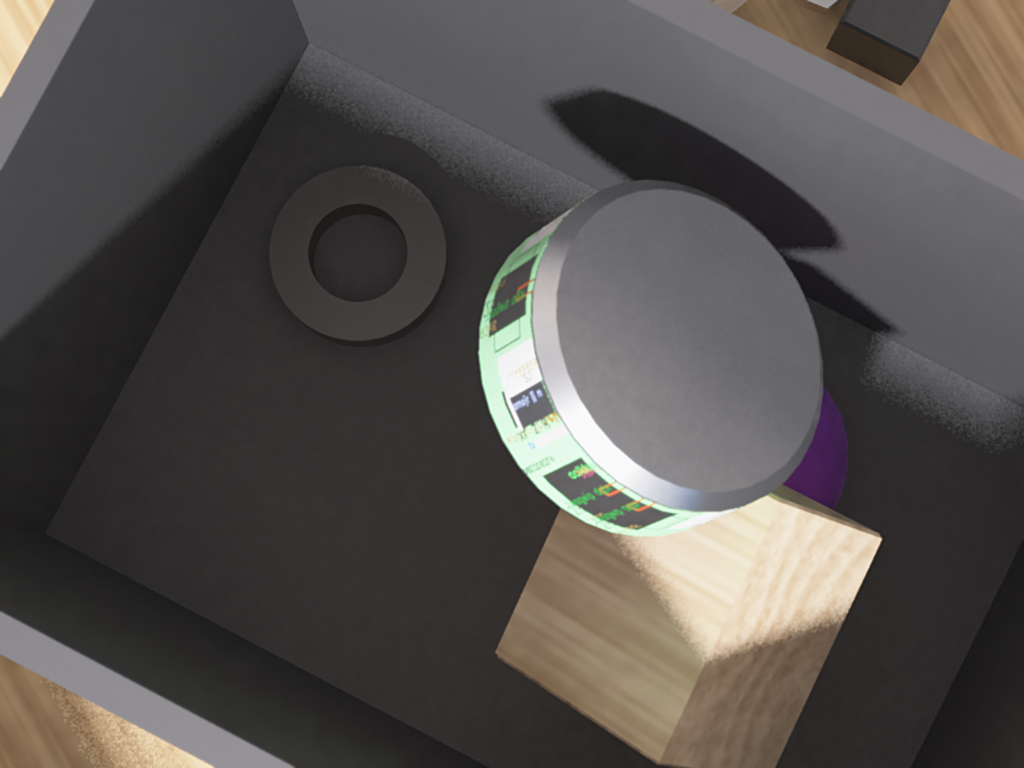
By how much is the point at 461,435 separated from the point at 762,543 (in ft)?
0.552

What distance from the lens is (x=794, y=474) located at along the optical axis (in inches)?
23.37

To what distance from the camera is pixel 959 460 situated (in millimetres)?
656

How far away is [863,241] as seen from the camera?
55.3 centimetres

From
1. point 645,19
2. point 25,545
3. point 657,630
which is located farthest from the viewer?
point 25,545

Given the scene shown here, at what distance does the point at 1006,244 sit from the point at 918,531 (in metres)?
0.188

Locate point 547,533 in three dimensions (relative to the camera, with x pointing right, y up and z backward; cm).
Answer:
(1.2, -4.9, -65.5)

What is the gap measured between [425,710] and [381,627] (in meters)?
0.030

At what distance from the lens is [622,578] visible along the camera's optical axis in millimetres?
537

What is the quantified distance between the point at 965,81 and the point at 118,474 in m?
0.310

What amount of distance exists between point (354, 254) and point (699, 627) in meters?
0.206

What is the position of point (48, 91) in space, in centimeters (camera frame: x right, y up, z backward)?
(-10.4, 6.6, -45.1)

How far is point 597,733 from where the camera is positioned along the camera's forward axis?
64.8cm

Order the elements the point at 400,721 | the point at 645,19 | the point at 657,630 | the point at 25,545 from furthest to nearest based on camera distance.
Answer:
the point at 400,721 → the point at 25,545 → the point at 657,630 → the point at 645,19

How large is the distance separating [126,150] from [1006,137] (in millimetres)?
302

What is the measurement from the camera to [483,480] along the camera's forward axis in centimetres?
65.6

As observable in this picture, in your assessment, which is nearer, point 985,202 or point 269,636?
point 985,202

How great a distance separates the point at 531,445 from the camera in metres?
0.481

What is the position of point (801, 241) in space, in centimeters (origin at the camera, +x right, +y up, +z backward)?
(8.5, 4.2, -59.0)

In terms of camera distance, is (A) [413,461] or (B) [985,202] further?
(A) [413,461]

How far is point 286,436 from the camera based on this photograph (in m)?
0.658

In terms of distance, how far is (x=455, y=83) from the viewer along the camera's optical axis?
618 millimetres
